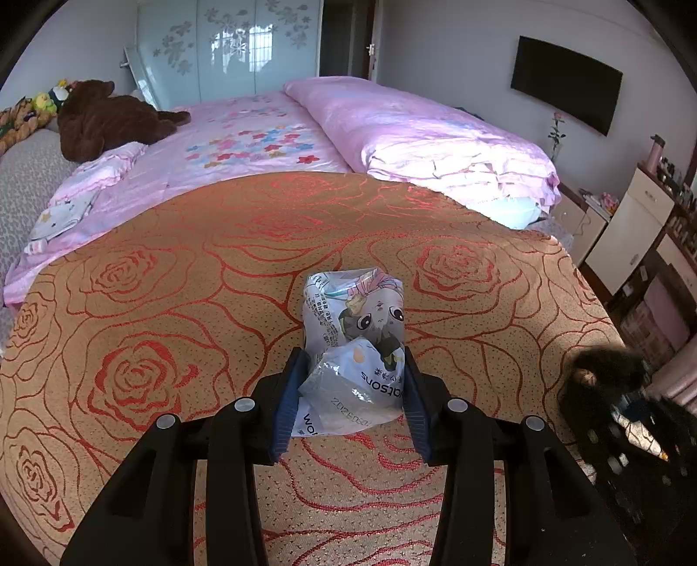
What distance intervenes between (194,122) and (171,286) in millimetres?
1376

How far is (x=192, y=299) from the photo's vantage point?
14.8 cm

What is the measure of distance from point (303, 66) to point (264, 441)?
11.845 ft

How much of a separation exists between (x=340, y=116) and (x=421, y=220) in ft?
1.870

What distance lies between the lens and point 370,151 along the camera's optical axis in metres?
0.497

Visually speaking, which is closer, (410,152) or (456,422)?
(456,422)

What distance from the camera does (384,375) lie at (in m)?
0.096

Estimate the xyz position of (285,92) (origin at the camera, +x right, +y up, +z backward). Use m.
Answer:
(-0.463, 1.433, -1.530)

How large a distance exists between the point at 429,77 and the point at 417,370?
332.5 centimetres

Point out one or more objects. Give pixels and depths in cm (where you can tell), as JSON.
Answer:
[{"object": "black bag", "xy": [603, 374]}, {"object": "brown plush bear", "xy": [109, 117]}, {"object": "orange rose-pattern bedspread", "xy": [174, 313], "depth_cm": 13.9}]

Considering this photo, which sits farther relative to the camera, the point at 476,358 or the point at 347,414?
the point at 476,358

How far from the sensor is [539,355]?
0.470 feet

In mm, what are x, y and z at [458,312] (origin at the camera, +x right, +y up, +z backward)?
(70, -14, -162)

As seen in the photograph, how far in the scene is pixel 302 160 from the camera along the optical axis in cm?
62.4

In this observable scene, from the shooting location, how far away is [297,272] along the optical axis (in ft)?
0.564

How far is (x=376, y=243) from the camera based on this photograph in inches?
7.83

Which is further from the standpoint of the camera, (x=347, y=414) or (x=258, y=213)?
(x=258, y=213)

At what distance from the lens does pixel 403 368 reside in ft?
0.327
